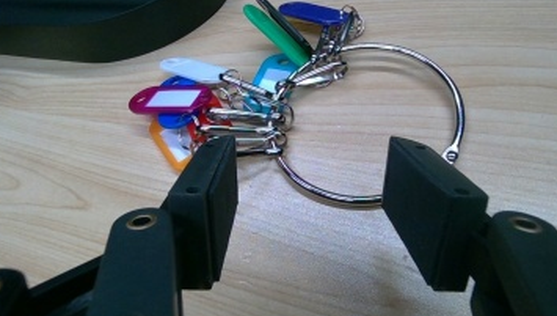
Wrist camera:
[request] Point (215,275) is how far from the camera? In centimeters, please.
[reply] About 7.7 cm
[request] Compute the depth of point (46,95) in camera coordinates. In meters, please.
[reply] About 0.221 m
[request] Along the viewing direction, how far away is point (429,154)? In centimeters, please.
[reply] About 8.7 cm
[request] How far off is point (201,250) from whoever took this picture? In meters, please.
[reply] About 0.074 m
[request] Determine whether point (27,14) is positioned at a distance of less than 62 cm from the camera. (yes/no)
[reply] Yes
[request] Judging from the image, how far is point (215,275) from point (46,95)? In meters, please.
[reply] About 0.209 m
